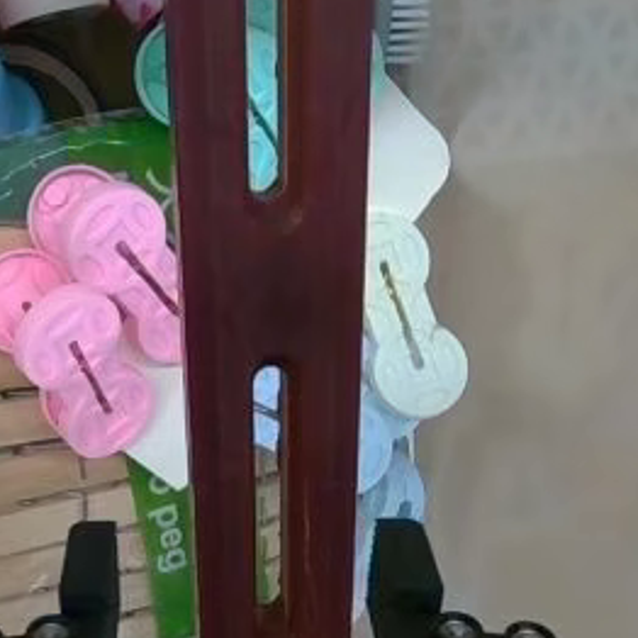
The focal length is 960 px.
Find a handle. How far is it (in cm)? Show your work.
Pixel: (271, 242)
Endpoints: (183, 316), (361, 316)
Apparent size = 361 - 183 = 178 px
Real size ≈ 2.1 cm
Distance from the camera = focal length × real size / apparent size = 960 × 2.1 / 178 = 11.3 cm
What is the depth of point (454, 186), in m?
0.261
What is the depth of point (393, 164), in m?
0.239
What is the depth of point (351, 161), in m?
0.104
